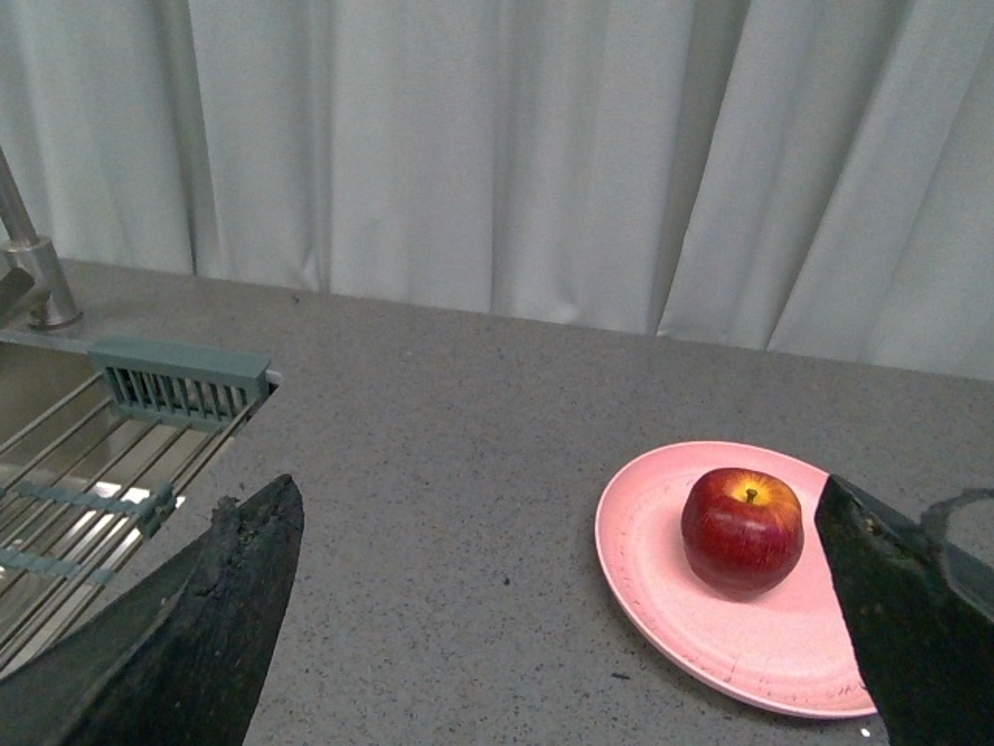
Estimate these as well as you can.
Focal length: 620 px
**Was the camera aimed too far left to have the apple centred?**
yes

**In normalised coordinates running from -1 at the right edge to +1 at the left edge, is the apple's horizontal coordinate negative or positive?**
negative

